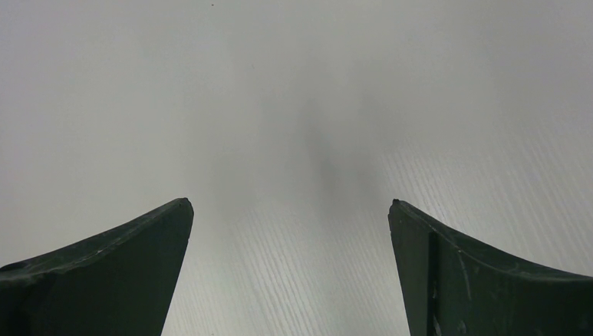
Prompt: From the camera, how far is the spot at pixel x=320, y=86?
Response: 10.6 inches

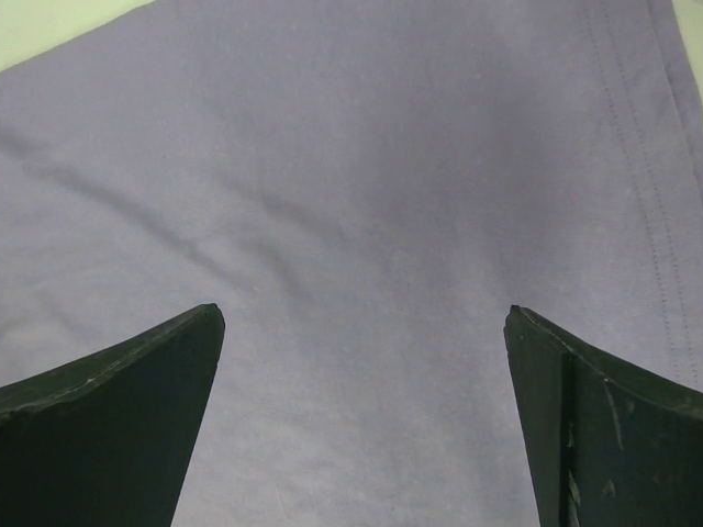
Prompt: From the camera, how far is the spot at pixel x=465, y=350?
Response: 8.5 inches

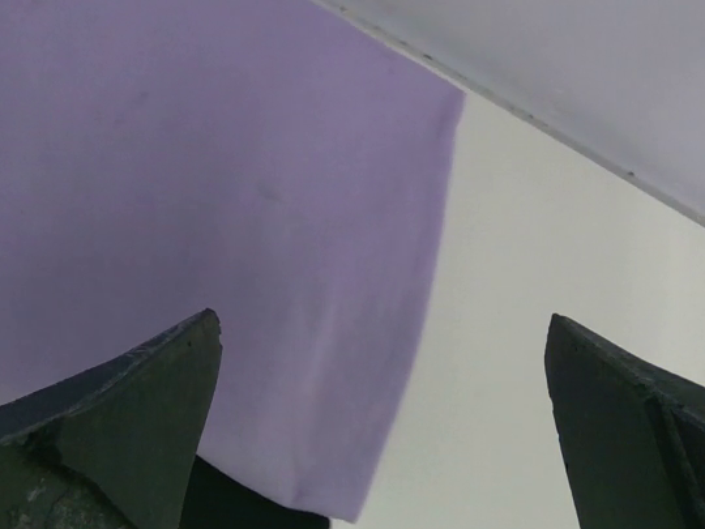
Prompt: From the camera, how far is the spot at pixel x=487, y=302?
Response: 15.1 inches

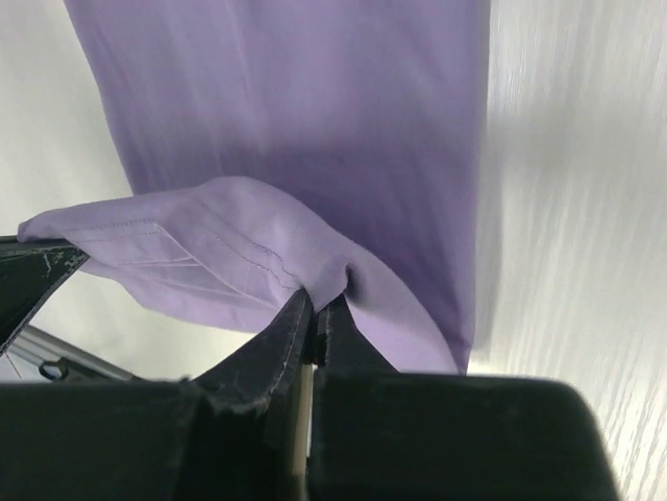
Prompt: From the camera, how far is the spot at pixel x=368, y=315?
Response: 6.4 inches

